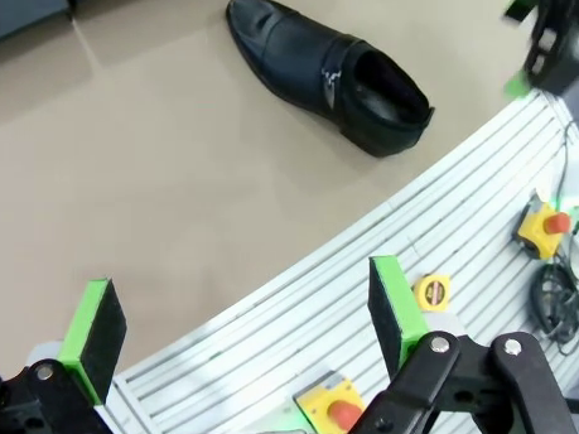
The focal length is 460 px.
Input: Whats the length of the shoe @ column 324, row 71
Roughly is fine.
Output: 27 centimeters.
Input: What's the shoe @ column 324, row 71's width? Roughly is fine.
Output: 10 centimeters.
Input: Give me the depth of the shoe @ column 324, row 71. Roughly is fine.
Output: 49 centimeters.
